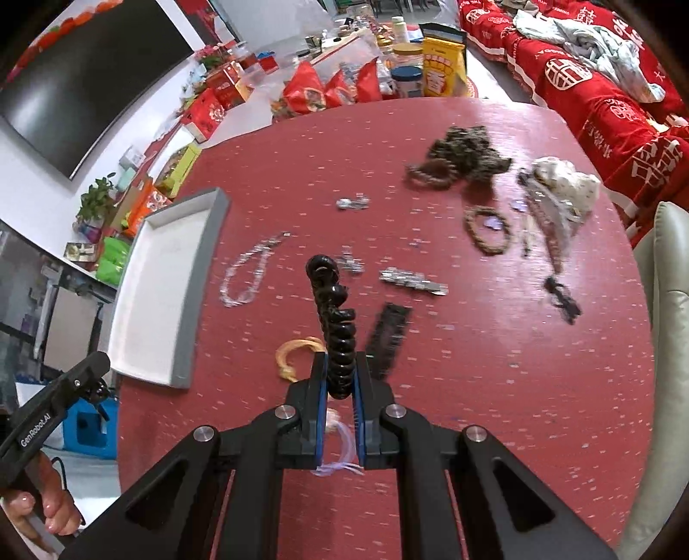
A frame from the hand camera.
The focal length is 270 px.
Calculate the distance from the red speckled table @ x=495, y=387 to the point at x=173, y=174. approx. 187.1cm
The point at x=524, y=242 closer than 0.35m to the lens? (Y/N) Y
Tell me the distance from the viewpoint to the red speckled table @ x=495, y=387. approx. 19.0cm
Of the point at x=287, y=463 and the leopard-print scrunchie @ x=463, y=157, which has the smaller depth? the point at x=287, y=463
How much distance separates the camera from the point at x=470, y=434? approx. 6.0cm
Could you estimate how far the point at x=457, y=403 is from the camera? approx. 19.6cm
